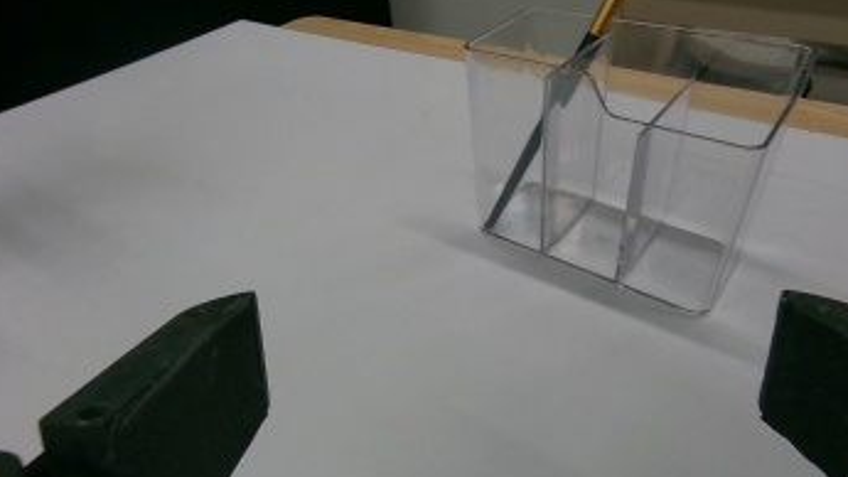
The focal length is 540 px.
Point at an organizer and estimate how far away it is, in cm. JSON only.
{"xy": [684, 136], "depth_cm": 19.1}
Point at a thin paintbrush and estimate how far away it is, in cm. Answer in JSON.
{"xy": [600, 25], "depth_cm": 23.8}
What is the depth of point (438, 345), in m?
0.238
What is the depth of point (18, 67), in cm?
98.7
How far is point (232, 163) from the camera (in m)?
0.379
